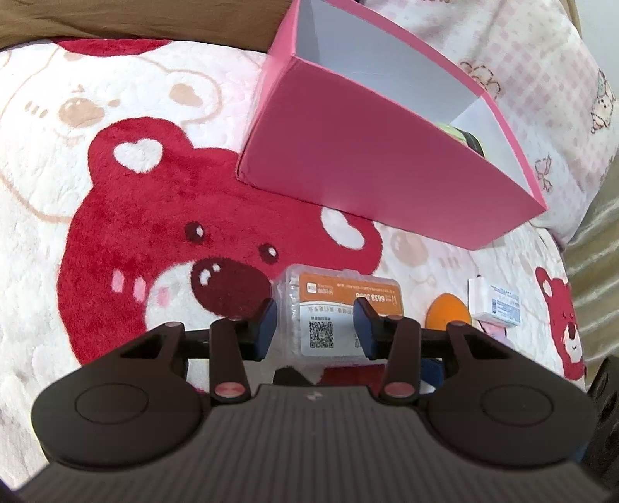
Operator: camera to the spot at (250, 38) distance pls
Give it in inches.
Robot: 10.6 inches.
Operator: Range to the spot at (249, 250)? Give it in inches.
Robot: 7.2 inches.
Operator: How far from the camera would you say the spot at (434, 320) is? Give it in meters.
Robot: 0.211 meters.
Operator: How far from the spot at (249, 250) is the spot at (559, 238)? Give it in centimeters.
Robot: 63.7 centimeters.
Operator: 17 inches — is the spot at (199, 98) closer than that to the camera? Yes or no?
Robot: Yes.
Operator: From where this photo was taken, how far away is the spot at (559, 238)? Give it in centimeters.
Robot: 45.6 centimeters.
